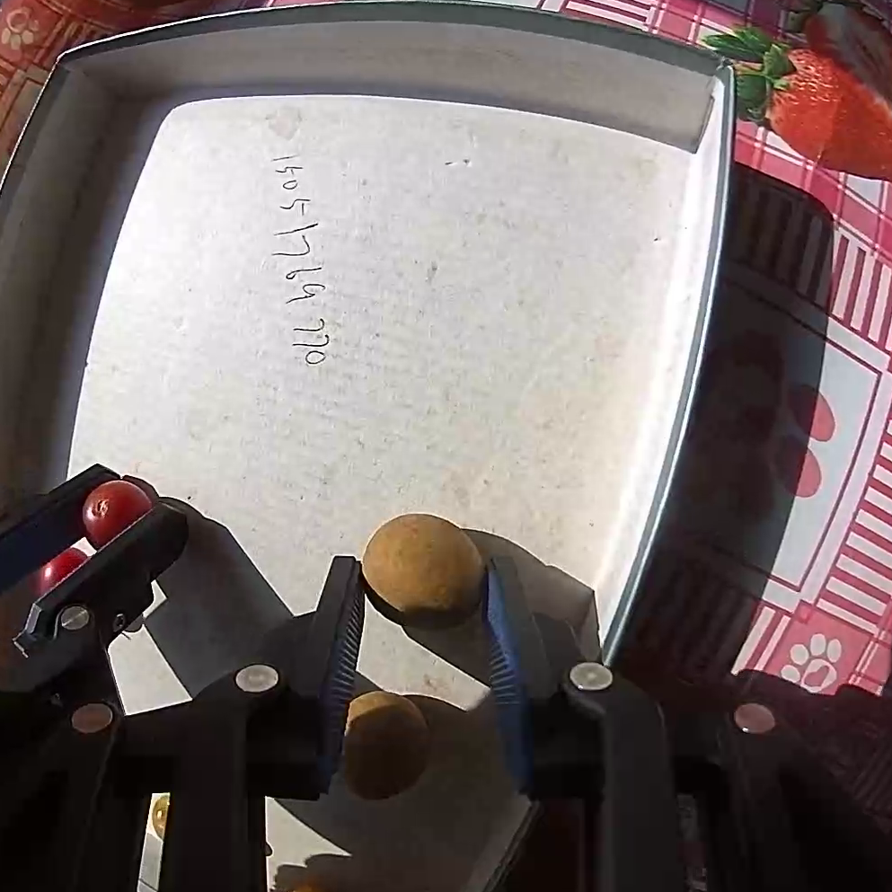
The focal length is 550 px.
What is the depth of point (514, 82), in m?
0.117
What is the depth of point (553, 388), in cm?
12.5
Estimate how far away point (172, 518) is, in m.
0.137
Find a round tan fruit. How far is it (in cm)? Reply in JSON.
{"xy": [422, 565], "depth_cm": 11.0}
